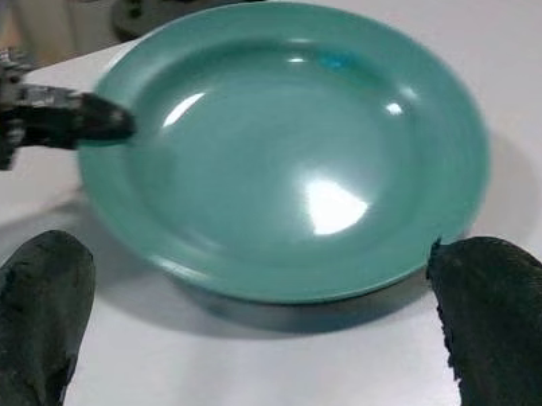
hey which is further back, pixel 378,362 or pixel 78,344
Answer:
pixel 378,362
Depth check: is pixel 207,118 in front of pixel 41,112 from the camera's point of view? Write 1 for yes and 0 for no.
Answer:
0
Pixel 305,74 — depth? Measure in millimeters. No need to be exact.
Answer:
approximately 371mm
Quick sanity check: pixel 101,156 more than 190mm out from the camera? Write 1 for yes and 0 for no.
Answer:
1
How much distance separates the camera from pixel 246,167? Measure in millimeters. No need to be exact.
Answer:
approximately 330mm
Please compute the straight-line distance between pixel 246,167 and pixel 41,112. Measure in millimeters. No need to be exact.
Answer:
approximately 120mm
